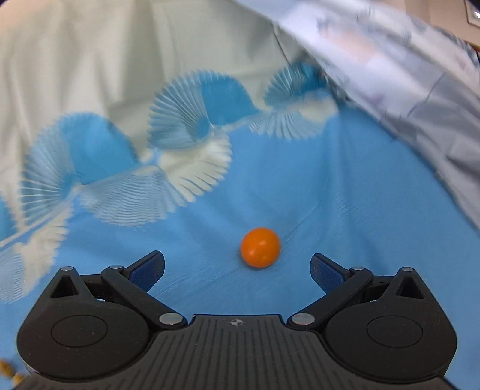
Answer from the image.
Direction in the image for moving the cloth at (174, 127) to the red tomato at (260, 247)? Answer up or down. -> Down.
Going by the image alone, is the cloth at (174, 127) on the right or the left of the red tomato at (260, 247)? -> Left.
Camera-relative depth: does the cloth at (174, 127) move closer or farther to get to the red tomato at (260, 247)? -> Closer.
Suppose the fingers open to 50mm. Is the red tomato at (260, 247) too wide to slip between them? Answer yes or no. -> No.
